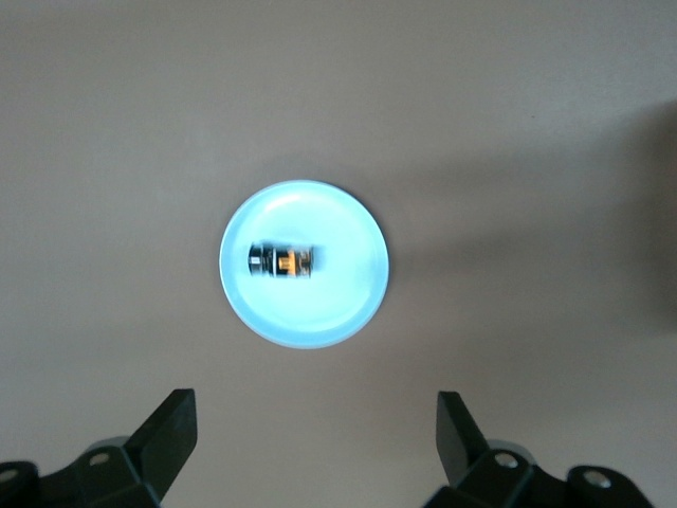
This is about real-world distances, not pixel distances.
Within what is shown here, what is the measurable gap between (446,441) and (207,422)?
1.466 feet

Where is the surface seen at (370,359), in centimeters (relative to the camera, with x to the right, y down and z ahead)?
(3.4, 11.9, 48.4)

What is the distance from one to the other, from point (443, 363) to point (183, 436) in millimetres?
390

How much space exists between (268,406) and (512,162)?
399 millimetres

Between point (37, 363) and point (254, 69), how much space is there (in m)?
0.439

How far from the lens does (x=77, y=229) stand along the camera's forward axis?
464 millimetres

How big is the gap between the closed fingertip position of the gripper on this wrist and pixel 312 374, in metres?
0.336

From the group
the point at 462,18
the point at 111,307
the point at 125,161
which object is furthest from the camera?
the point at 111,307

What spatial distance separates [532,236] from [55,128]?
53.5 centimetres

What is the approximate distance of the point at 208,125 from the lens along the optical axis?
0.437 metres

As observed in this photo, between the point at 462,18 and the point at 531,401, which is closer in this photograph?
the point at 462,18

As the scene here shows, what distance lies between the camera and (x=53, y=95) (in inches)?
17.17

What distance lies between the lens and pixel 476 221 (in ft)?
1.470

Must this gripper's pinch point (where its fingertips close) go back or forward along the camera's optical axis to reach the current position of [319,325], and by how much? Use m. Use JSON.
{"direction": "forward", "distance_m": 0.308}

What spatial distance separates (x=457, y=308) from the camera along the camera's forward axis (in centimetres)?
46.8

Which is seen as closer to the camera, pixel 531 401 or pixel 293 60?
pixel 293 60

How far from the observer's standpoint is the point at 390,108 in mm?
427

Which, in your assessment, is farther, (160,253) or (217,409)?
(217,409)

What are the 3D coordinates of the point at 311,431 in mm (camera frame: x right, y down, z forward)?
(-38, 214, 506)

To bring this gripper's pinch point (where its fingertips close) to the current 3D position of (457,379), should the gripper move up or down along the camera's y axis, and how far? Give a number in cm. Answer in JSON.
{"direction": "down", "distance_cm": 8.1}

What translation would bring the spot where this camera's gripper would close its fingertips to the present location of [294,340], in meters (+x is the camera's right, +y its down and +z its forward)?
(-0.044, 0.031, 0.306)

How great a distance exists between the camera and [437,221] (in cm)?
45.0

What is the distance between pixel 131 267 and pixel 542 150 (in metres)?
0.473

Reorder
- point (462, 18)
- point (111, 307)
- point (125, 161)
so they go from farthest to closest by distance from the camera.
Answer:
point (111, 307), point (125, 161), point (462, 18)

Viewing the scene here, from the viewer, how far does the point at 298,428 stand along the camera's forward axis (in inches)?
19.92

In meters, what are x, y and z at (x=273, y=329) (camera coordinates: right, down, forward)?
(-0.079, 0.082, 0.471)

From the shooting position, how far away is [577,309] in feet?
1.522
